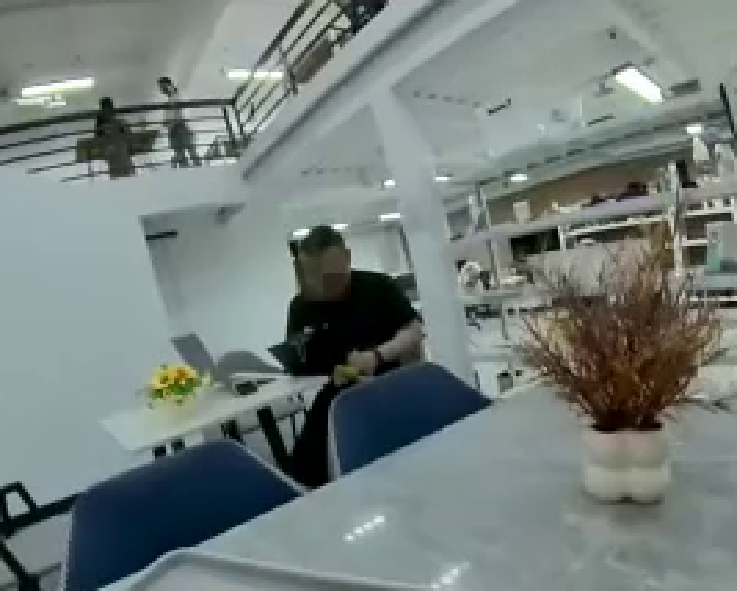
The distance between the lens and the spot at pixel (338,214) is 6.96 m.
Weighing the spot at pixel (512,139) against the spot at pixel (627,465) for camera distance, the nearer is the spot at pixel (627,465).
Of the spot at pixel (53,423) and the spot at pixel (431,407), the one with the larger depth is the spot at pixel (53,423).
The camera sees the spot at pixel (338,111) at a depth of 3.52 m.
